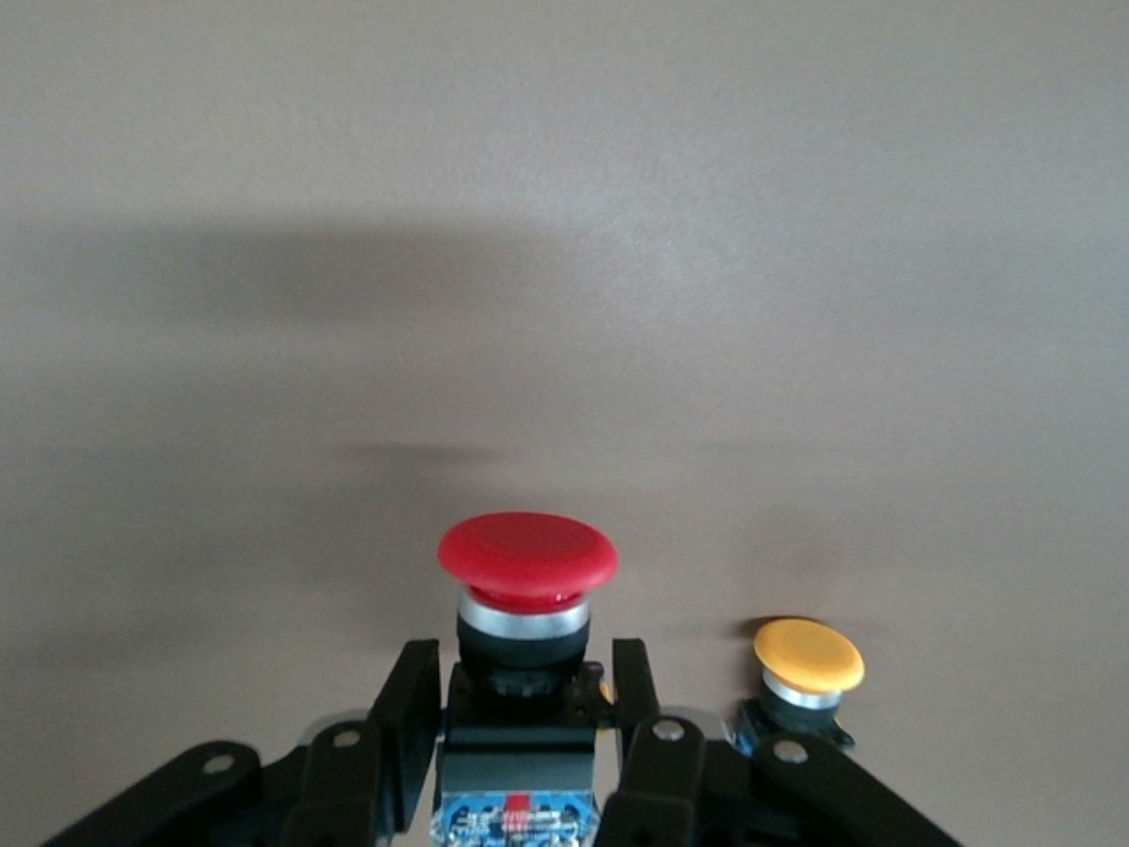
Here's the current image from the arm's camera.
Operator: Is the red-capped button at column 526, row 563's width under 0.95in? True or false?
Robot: false
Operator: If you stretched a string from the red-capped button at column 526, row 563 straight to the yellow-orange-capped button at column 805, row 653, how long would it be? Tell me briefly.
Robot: Just about 6.1in.
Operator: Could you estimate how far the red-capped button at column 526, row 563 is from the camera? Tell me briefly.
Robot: About 5.3in.
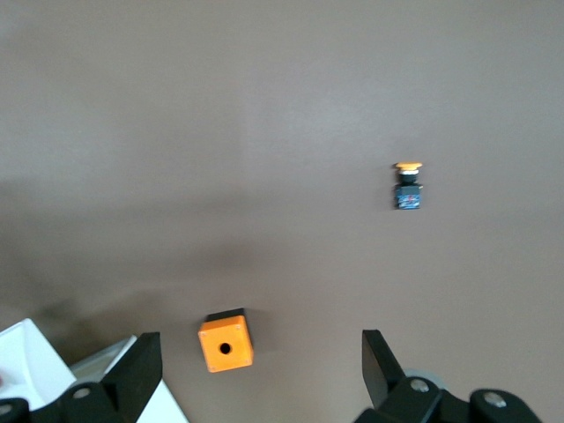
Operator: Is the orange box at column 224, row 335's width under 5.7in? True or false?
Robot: true
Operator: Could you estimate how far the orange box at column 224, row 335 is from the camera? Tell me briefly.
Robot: About 22.3in.
